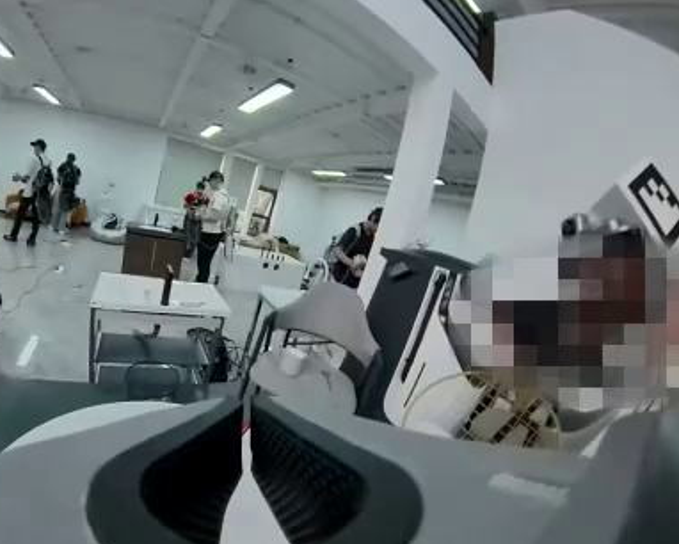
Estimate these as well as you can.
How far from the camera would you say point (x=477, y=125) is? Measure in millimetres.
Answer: It's 2461mm away.
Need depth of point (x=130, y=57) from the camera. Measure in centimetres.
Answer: I'd estimate 205.9cm.
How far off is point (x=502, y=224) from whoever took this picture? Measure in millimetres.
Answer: Roughly 2420mm.
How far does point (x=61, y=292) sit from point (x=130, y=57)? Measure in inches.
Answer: That's roughly 118.7in.
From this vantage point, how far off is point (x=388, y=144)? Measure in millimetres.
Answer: Close to 4412mm.
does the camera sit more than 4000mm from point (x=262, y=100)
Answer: No.
